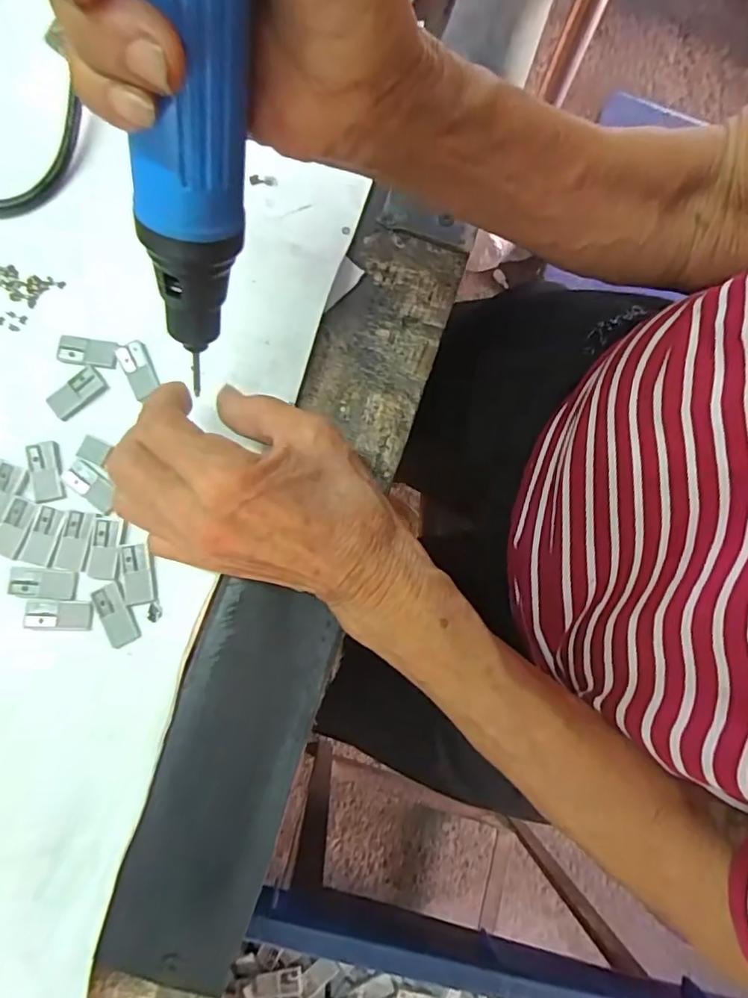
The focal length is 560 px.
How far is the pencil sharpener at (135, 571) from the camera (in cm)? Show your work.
Edge pixels: (132, 544), (139, 606)
Actual size: about 2.8 cm
Apparent size = sqrt((139 - 132)^2 + (606 - 544)^2) = 62 px
Distance from the camera = focal length * actual size / apparent size = 560 * 2.8 / 62 = 25.3 cm
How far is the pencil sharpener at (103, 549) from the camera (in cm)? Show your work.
Edge pixels: (108, 518), (100, 580)
Actual size: about 2.9 cm
Apparent size = sqrt((108 - 100)^2 + (580 - 518)^2) = 63 px
Distance from the camera = focal length * actual size / apparent size = 560 * 2.9 / 63 = 25.8 cm
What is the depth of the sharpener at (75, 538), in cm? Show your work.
Edge pixels: (83, 512), (66, 570)
Actual size: about 2.8 cm
Apparent size = sqrt((83 - 66)^2 + (570 - 512)^2) = 60 px
Distance from the camera = focal length * actual size / apparent size = 560 * 2.8 / 60 = 26.1 cm
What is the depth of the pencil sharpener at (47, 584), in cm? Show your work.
Edge pixels: (8, 581), (76, 587)
Actual size: about 3.1 cm
Apparent size = sqrt((76 - 8)^2 + (587 - 581)^2) = 68 px
Distance from the camera = focal length * actual size / apparent size = 560 * 3.1 / 68 = 25.5 cm
